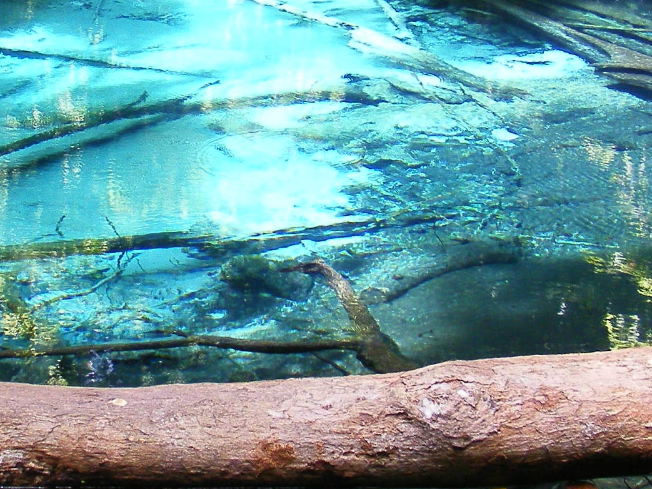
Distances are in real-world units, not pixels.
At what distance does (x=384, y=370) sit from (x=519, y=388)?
590 mm

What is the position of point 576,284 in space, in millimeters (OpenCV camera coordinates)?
(808, 124, 3593)

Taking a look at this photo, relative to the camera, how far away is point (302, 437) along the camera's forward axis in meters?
2.29

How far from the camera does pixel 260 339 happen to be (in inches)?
120

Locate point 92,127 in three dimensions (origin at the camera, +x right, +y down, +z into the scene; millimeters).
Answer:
(-1048, -522, 4626)

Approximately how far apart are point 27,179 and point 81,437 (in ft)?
6.85

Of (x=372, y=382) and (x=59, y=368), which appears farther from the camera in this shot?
(x=59, y=368)

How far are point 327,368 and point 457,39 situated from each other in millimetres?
3540

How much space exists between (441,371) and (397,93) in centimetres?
303

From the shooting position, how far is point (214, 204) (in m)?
4.00

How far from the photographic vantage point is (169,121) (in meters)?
4.77

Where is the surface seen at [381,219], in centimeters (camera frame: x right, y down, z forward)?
(20, -10, 395)

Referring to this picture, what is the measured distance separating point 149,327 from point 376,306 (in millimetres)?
715

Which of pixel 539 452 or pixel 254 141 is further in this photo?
pixel 254 141

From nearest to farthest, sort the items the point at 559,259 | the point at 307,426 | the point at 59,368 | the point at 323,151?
the point at 307,426, the point at 59,368, the point at 559,259, the point at 323,151

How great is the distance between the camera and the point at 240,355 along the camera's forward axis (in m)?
3.05

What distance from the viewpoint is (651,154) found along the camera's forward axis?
466 cm

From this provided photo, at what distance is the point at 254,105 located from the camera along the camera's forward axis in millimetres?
5032

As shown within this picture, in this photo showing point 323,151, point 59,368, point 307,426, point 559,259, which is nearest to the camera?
point 307,426

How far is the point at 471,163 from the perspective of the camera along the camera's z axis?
176 inches

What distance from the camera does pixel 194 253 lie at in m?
3.63

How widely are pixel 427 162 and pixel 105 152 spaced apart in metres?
1.35

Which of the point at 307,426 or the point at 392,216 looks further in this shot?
the point at 392,216
